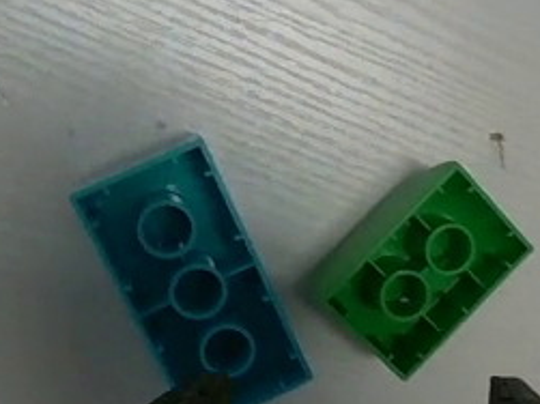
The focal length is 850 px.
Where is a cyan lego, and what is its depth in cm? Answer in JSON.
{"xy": [166, 224], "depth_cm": 19.0}
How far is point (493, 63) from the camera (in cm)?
22.3
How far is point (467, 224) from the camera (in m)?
0.211
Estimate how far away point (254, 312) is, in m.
0.200
